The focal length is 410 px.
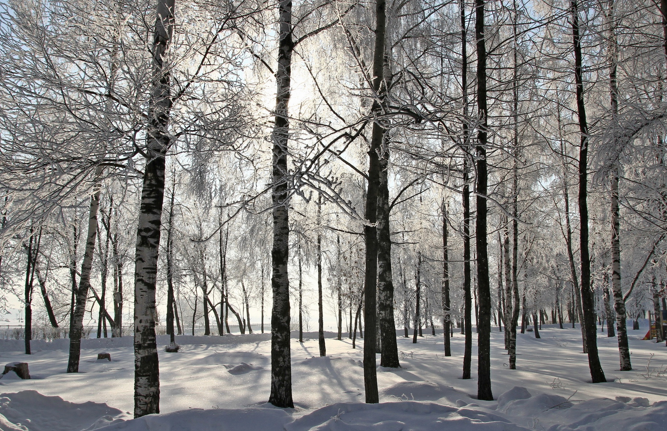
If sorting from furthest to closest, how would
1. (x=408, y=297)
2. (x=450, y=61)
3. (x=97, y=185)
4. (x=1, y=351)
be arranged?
(x=408, y=297) > (x=1, y=351) > (x=450, y=61) > (x=97, y=185)

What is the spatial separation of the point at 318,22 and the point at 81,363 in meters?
13.7

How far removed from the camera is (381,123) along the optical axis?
4634 millimetres

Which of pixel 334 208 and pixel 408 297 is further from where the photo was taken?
pixel 408 297

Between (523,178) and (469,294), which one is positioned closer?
(469,294)

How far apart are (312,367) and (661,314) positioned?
26437mm

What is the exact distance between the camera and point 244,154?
6.29m

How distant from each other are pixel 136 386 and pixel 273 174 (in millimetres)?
3417

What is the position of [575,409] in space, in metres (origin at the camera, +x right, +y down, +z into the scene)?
(3.30, 2.65, 5.63)

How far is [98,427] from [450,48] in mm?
8611

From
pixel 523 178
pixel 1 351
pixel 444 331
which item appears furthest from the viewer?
pixel 1 351

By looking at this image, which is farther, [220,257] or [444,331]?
[220,257]

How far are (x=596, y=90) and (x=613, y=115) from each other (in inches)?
216

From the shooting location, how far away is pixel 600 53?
9661 millimetres

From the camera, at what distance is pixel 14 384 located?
882 centimetres

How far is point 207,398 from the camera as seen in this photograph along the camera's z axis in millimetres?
7820

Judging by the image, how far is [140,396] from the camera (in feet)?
17.5

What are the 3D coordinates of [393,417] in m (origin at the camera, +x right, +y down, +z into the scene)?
(0.65, 2.21, 4.47)

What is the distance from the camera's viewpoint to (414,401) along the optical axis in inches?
201

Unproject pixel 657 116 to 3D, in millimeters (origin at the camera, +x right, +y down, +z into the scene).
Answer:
(5172, -1589, 6555)

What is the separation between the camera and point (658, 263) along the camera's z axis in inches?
305

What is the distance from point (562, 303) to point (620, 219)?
4447 centimetres

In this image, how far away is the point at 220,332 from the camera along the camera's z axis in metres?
29.2
